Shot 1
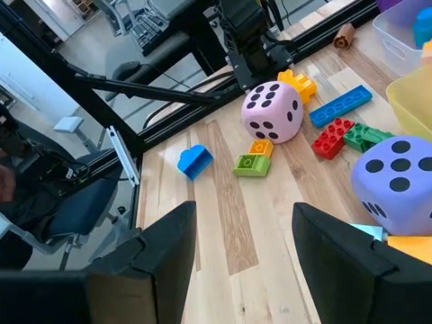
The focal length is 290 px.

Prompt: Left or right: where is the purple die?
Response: Right.

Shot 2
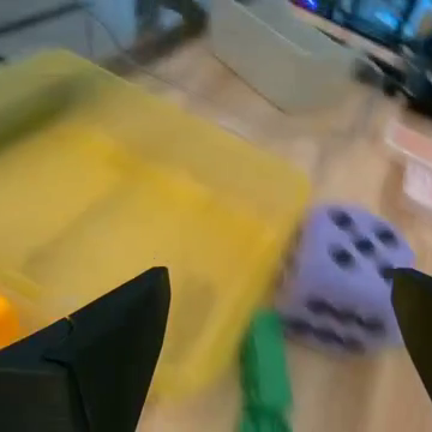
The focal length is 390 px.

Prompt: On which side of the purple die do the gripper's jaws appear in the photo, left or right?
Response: Left.

